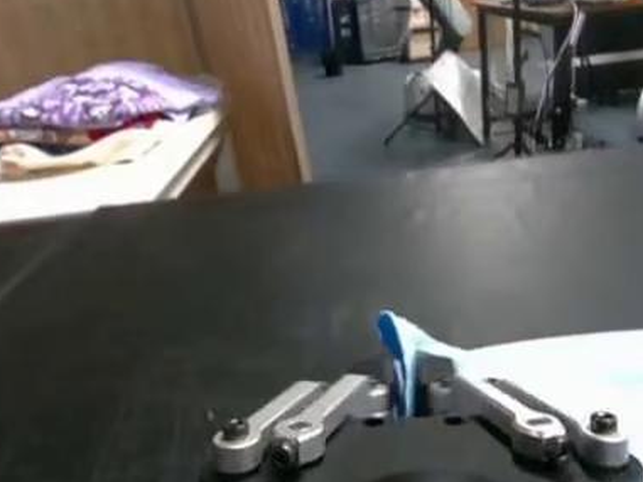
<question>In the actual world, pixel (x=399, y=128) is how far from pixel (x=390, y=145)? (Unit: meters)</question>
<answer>0.21</answer>
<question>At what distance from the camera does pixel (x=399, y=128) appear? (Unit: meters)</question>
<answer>3.48</answer>
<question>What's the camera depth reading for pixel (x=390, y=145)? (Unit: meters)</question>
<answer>3.33</answer>
